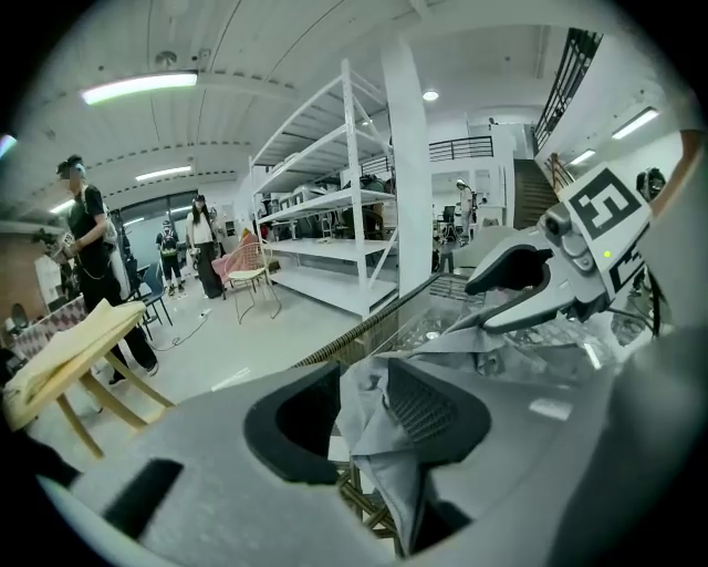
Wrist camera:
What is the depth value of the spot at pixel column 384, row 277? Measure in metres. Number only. 1.81
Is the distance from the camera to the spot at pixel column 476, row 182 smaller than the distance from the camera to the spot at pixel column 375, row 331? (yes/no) No
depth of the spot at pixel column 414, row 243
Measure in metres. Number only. 1.31
